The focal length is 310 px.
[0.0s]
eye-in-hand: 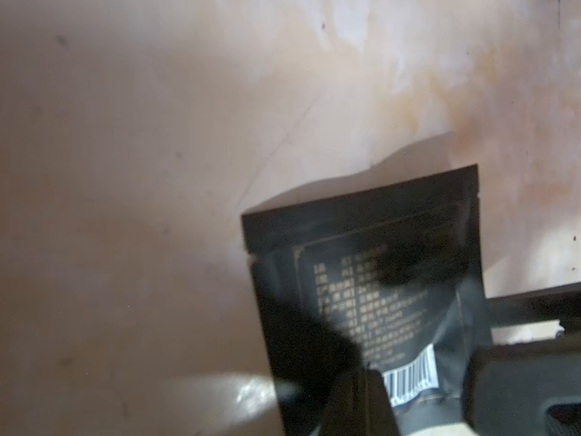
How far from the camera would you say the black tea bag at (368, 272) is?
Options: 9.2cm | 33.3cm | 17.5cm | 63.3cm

9.2cm

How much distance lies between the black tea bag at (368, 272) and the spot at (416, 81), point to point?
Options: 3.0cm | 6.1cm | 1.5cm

6.1cm

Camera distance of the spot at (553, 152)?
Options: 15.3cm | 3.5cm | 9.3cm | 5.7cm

15.3cm

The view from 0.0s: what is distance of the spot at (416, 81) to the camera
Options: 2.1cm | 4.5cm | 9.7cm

9.7cm

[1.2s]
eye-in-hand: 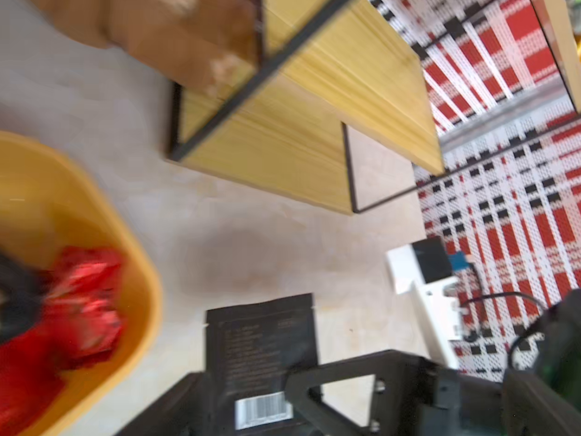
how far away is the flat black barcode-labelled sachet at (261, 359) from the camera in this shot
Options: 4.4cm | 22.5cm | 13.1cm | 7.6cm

22.5cm

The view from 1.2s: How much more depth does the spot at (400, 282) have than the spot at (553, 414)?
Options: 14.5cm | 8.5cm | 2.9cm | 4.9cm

14.5cm

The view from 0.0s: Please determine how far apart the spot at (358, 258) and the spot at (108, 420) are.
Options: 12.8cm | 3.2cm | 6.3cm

6.3cm

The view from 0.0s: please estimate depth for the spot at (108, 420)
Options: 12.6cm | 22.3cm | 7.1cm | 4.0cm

7.1cm

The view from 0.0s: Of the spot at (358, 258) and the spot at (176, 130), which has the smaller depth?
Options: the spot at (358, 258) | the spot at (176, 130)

the spot at (176, 130)

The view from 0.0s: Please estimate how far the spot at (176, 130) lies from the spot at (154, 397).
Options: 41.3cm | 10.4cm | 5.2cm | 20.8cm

5.2cm

